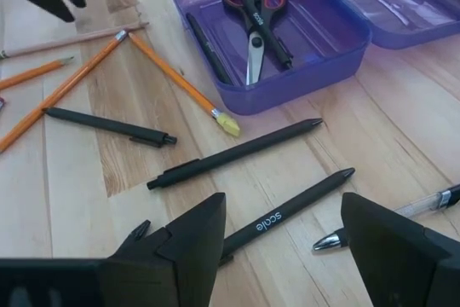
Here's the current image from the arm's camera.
For a grab at the centre of this view, which way would the grab be too far relative to the purple box at pixel (326, 29), right or left?

left

If the purple box at pixel (326, 29) slid sideways at a constant speed, which way, right or left, would get it out of the photo sooner?

right

